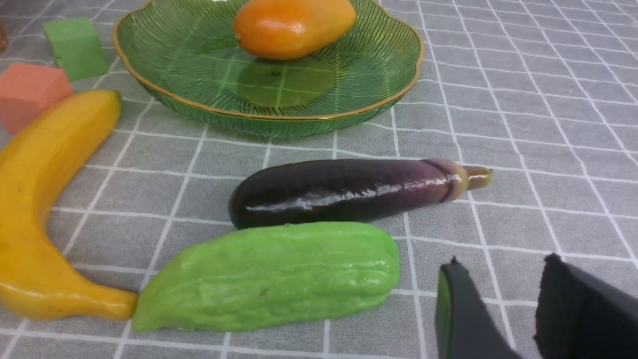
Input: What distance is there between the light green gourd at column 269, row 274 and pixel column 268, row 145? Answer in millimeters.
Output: 151 mm
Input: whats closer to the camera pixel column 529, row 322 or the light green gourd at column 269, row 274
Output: the light green gourd at column 269, row 274
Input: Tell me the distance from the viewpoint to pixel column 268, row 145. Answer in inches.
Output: 13 in
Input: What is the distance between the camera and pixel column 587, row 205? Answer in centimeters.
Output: 32 cm
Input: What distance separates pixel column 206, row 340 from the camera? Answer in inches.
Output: 9 in
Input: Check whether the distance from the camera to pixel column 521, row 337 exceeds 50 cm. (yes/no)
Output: no
